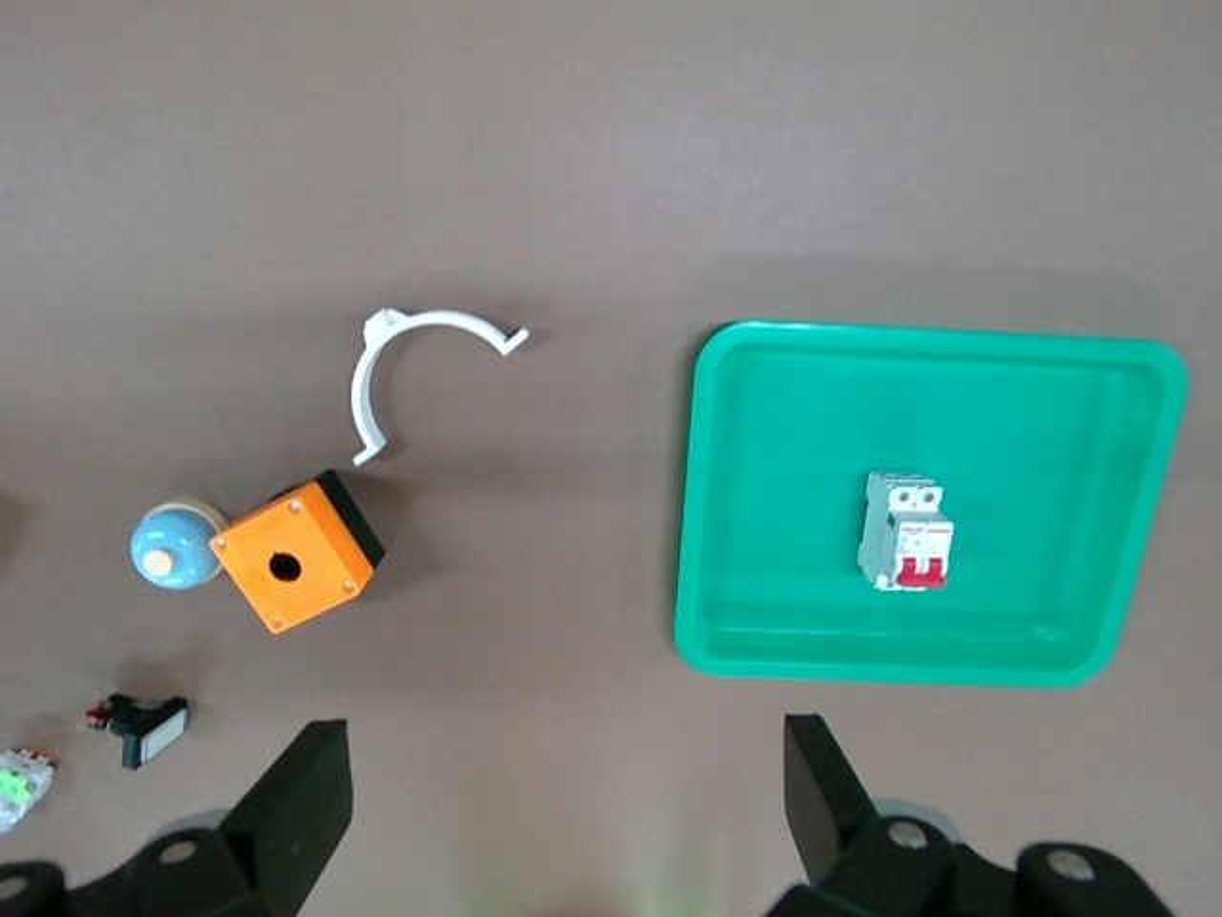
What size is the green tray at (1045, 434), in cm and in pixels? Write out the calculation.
Actual size ≈ 32.6 cm
Edges: (686, 495), (1151, 519)
Size in the image = √((1151 - 686)² + (519 - 495)²) = 466 px
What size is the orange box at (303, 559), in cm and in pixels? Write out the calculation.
Actual size ≈ 8.0 cm
Edges: (270, 503), (332, 606)
Size in the image = √((332 - 270)² + (606 - 503)²) = 120 px
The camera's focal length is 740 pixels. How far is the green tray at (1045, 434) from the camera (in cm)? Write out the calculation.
Distance = focal length · actual size / size in the image = 740 · 32.6 / 466 = 51.8 cm
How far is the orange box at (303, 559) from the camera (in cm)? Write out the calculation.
Distance = focal length · actual size / size in the image = 740 · 8.0 / 120 = 49.3 cm
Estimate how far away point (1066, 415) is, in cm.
52.1
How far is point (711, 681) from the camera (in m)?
0.59
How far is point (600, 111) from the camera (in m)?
0.46
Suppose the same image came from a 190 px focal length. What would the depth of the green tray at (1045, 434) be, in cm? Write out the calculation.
Distance = focal length · actual size / size in the image = 190 · 32.6 / 466 = 13.3 cm
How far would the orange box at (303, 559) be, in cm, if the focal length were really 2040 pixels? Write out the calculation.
Distance = focal length · actual size / size in the image = 2040 · 8.0 / 120 = 136.0 cm
